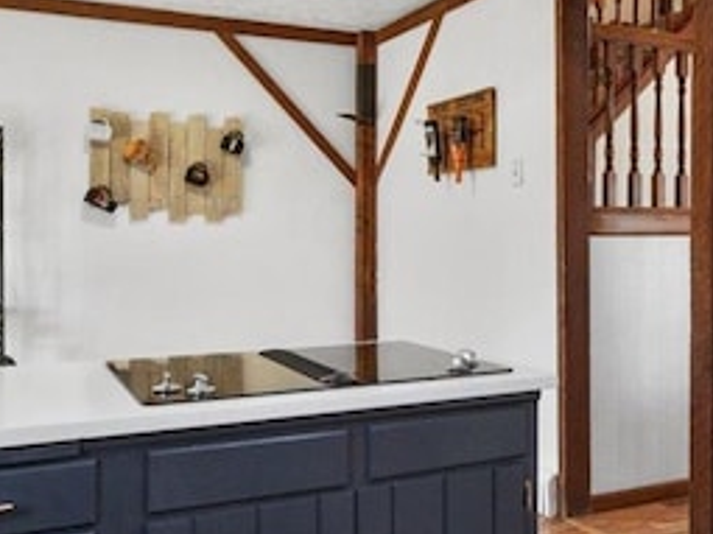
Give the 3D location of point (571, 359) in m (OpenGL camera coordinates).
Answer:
(0.92, -0.39, -3.90)

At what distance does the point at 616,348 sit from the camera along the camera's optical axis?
4.10 m

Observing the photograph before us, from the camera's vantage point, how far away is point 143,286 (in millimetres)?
5384

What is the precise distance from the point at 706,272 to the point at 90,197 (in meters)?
3.42

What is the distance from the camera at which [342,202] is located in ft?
19.2

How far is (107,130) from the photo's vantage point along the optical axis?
525 centimetres

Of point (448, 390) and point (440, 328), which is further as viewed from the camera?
point (440, 328)

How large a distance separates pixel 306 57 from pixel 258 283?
1.40m

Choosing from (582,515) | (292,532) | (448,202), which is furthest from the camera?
(448,202)

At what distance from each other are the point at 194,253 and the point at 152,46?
1.18m

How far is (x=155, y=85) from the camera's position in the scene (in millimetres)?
5414

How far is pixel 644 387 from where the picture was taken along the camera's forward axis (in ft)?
13.7

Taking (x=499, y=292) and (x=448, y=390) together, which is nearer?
(x=448, y=390)

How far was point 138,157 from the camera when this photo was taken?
528 cm

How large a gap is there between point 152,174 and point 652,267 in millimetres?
2793

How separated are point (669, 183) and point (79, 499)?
11.2ft

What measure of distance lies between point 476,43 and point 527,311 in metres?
1.40

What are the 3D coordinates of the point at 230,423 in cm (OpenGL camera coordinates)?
(-23, -29, -176)

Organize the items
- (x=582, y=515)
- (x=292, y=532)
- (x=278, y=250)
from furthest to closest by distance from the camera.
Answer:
(x=278, y=250)
(x=582, y=515)
(x=292, y=532)

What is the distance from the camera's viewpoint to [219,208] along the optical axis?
218 inches

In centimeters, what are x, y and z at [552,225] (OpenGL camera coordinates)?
(85, 18, -395)

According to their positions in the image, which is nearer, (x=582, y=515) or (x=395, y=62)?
(x=582, y=515)

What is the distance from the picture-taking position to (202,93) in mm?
5526
